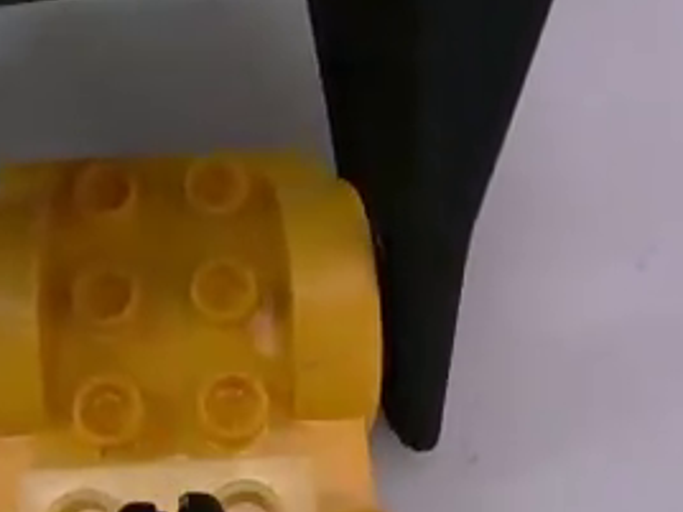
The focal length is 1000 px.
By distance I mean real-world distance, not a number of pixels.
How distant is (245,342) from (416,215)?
26 mm

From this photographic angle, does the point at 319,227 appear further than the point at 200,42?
No

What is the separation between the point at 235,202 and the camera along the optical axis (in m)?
0.126

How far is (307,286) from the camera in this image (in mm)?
122

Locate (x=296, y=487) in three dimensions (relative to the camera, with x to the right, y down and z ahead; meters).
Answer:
(-0.006, 0.027, 0.119)

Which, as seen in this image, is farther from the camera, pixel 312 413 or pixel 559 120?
pixel 559 120

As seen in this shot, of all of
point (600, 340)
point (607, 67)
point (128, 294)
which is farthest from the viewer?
point (607, 67)

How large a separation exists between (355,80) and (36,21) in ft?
0.255

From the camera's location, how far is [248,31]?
18.8cm

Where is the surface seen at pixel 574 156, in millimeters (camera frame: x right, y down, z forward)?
(40, -18, 185)

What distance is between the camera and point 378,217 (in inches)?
5.25

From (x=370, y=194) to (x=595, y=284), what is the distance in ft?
0.181

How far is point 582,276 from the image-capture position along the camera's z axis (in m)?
0.175

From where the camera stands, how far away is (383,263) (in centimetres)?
13.2

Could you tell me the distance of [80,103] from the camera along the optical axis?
177 mm

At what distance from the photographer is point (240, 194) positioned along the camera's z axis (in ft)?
0.414

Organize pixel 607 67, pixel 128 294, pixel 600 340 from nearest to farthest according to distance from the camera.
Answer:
pixel 128 294 < pixel 600 340 < pixel 607 67

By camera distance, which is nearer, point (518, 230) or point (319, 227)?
point (319, 227)

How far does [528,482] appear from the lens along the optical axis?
0.519 feet

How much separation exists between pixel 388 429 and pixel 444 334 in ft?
0.092

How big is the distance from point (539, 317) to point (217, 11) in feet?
0.266

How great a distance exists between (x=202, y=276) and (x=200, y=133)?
0.061m

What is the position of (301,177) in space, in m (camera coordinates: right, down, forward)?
(-0.005, -0.010, 0.132)
